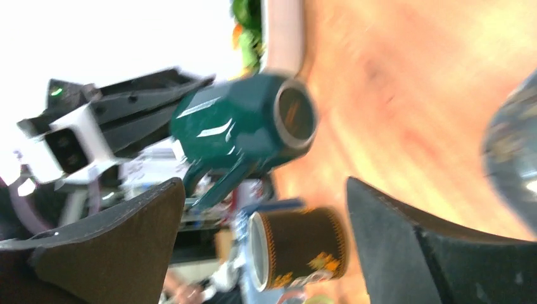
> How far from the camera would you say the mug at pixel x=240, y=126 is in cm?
About 18.7 cm from the camera.
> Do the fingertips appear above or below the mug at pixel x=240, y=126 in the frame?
In the frame, the fingertips are below the mug at pixel x=240, y=126.
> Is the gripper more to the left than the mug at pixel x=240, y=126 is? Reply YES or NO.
NO
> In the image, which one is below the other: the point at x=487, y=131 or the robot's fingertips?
The robot's fingertips appear below the point at x=487, y=131 in the image.
